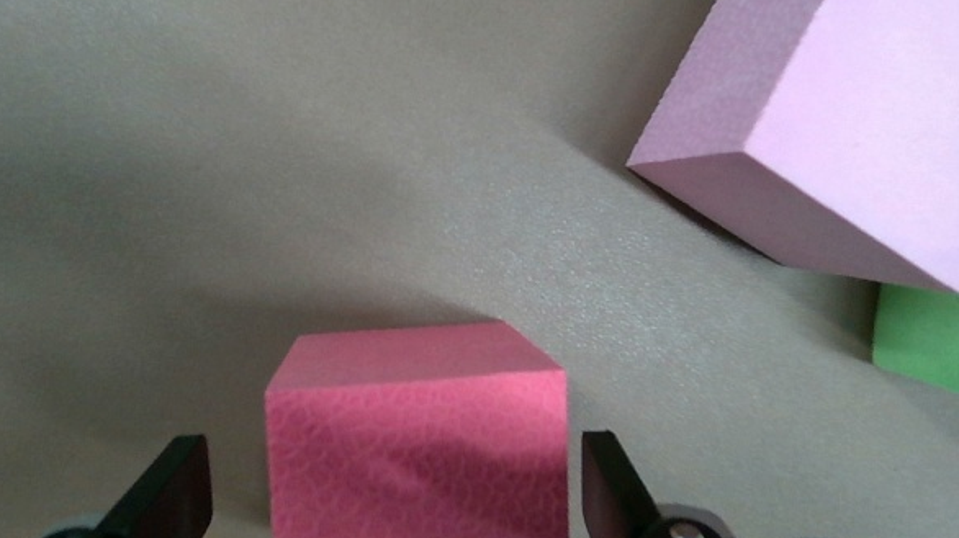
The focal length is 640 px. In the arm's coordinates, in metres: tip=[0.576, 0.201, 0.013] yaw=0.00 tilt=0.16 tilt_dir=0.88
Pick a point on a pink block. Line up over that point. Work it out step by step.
Pink block: at (419, 439)
Where the gripper would land: (397, 442)
Gap right in the image ~ 0.003 m
Gap up in the image ~ 0.014 m
Image right, in the arm's axes = (cos(yaw), sin(yaw)) = (cos(0.00), sin(0.00)) = (1.000, 0.000)
Image up, in the arm's axes = (-sin(yaw), cos(yaw)) = (0.000, 1.000)
Move = gap right * image right + gap up * image up = 0.003 * (1.000, 0.000) + 0.014 * (0.000, 1.000) = (0.003, 0.014) m
Goal = tip + move = (0.576, 0.201) + (0.003, 0.014) = (0.579, 0.215) m
Distance to move = sqrt(0.003**2 + 0.014**2) = 0.014 m
Lined up before moving (within 0.02 m)? 0.014 < 0.02, so yes
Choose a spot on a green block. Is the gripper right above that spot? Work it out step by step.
Green block: at (917, 322)
Where the gripper would land: (397, 442)
Gap right in the image ~ 0.153 m
Gap up in the image ~ 0.025 m
Image right, in the arm's axes = (cos(yaw), sin(yaw)) = (cos(0.00), sin(0.00)) = (1.000, 0.000)
Image up, in the arm's axes = (-sin(yaw), cos(yaw)) = (0.000, 1.000)
Move = gap right * image right + gap up * image up = 0.153 * (1.000, 0.000) + 0.025 * (0.000, 1.000) = (0.153, 0.025) m
Goal = tip + move = (0.576, 0.201) + (0.153, 0.025) = (0.729, 0.226) m
Distance to move = sqrt(0.153**2 + 0.025**2) = 0.155 m
Lined up (within 0.02 m)? 0.155 >= 0.02, so no
